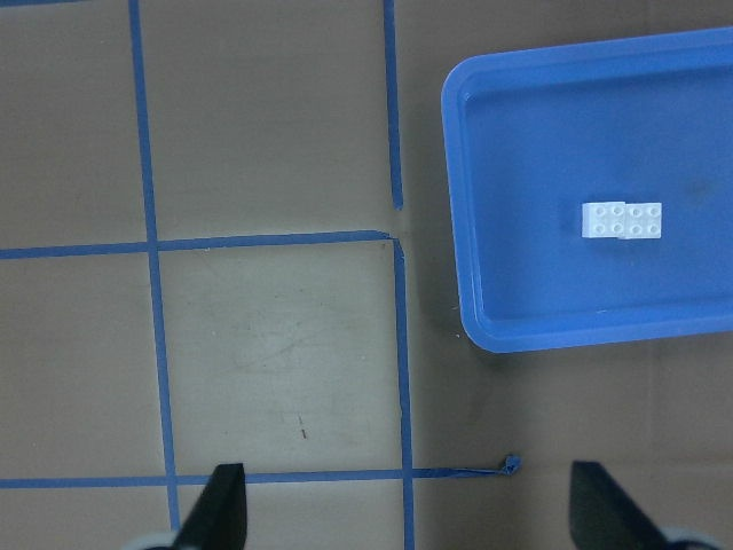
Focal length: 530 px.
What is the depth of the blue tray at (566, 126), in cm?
47.6
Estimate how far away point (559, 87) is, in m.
0.496
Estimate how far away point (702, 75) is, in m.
0.489
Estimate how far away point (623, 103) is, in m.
0.495
